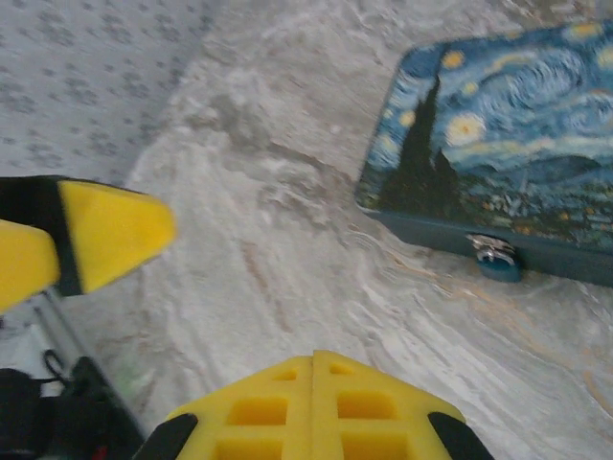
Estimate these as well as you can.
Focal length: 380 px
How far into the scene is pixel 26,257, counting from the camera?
about 10.0 centimetres
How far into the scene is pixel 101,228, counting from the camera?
about 17.9 centimetres
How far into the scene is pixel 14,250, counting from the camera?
about 9.8 centimetres
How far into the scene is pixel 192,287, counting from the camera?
about 42.6 centimetres
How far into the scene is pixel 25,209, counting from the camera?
about 17.9 centimetres
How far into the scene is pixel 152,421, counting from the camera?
about 38.9 centimetres
